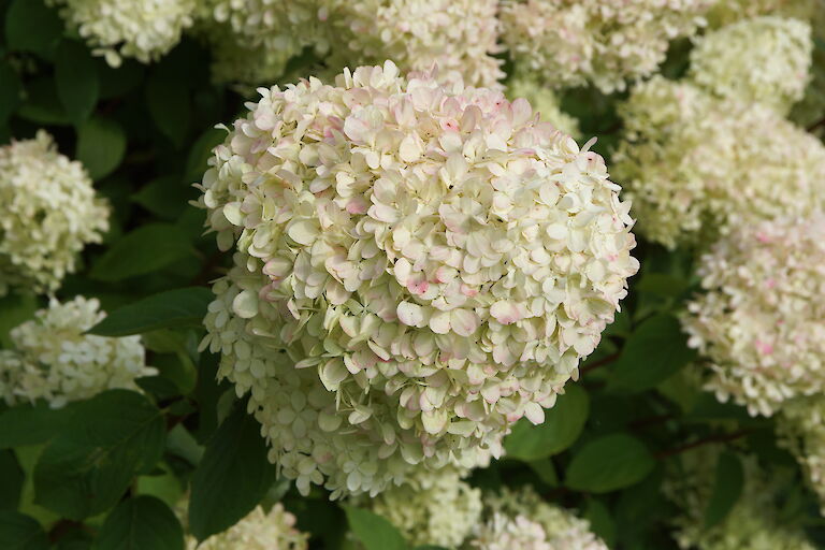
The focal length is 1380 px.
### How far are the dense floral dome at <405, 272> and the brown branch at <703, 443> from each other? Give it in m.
0.446 metres

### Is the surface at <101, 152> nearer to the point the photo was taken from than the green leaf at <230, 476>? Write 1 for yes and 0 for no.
0

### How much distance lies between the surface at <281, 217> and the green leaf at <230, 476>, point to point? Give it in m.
0.140 metres

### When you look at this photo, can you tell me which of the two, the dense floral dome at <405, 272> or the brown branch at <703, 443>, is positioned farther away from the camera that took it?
the brown branch

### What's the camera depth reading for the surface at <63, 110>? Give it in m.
0.870 metres

